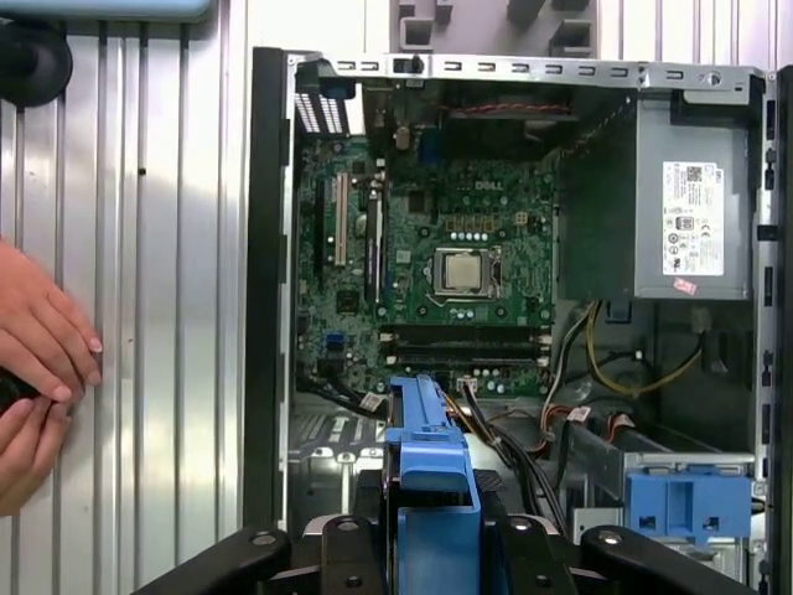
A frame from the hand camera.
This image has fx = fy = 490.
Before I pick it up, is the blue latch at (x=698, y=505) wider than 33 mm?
yep
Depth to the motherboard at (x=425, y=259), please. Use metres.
0.478 m
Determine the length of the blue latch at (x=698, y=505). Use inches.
3.2 in
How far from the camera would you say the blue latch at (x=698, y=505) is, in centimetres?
31.9 cm
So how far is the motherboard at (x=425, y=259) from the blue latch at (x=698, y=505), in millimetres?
291 mm
